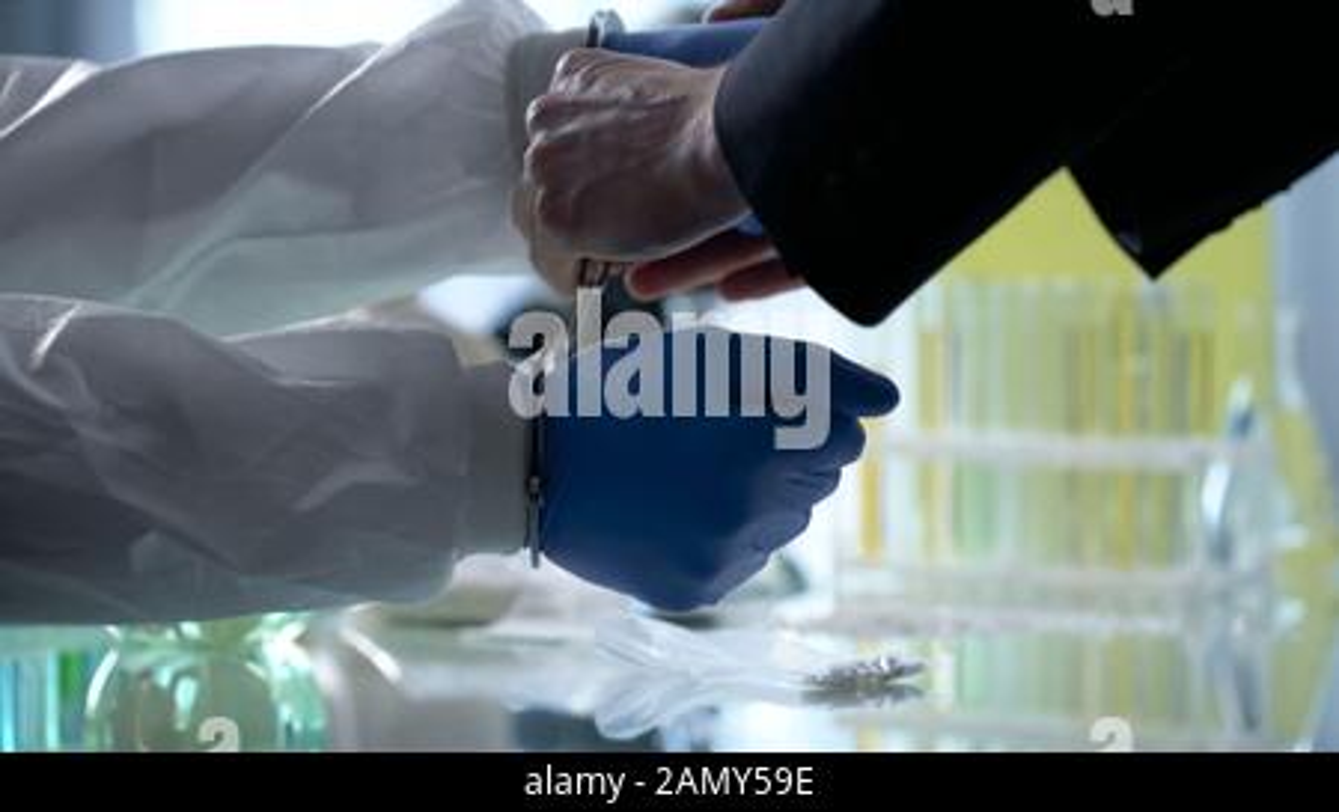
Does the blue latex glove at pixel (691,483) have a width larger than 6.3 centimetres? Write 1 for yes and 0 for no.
1

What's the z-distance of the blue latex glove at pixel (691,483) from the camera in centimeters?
Its depth is about 99.8 centimetres.

